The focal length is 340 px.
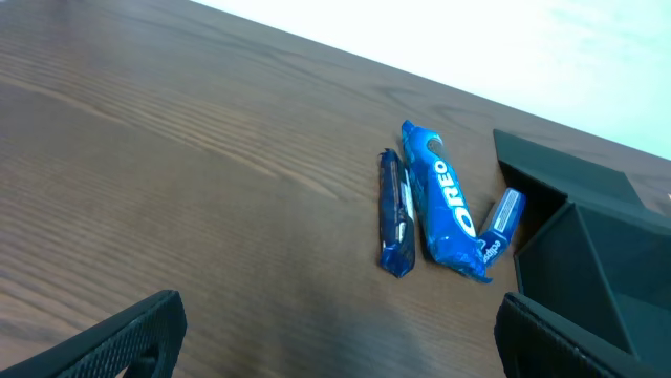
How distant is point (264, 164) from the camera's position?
33.8 cm

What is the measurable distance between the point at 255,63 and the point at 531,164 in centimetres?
40.2

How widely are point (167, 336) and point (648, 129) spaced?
75.9 cm

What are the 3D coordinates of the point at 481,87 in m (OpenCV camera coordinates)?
(0.246, -0.176, 0.584)

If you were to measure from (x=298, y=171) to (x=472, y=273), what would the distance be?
18.4 cm

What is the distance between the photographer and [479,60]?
1.845ft

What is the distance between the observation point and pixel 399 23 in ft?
1.825

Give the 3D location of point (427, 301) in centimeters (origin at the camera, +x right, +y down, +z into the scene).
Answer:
(6.9, 8.8, 26.6)

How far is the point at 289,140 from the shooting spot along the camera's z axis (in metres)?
0.373

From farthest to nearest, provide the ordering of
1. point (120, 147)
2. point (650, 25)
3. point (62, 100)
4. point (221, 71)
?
1. point (650, 25)
2. point (221, 71)
3. point (62, 100)
4. point (120, 147)

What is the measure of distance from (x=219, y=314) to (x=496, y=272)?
0.234 meters

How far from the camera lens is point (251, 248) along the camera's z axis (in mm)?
266

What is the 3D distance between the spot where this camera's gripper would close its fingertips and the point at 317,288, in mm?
165

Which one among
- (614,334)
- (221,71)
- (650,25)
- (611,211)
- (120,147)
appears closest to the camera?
(614,334)

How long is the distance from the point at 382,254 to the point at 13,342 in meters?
0.233

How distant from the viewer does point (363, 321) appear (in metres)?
0.243

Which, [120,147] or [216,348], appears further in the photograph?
[120,147]

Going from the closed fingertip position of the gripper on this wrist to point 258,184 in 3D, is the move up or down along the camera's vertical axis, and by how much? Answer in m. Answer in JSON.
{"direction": "up", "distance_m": 0.039}

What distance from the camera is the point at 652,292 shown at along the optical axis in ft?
0.992

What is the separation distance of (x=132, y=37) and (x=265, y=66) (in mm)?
181

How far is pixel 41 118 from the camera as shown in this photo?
1.033 feet

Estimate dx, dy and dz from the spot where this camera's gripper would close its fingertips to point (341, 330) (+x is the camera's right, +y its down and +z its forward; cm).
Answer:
(0.2, 6.3, 14.0)

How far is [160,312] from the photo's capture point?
0.084 meters

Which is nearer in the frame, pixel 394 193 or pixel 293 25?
pixel 394 193

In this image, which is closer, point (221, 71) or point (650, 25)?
point (221, 71)

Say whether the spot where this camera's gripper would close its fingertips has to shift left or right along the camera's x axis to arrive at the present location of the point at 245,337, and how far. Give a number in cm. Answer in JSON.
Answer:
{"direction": "left", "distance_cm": 5.9}

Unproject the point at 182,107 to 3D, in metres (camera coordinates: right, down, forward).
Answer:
(-0.172, -0.091, 0.373)
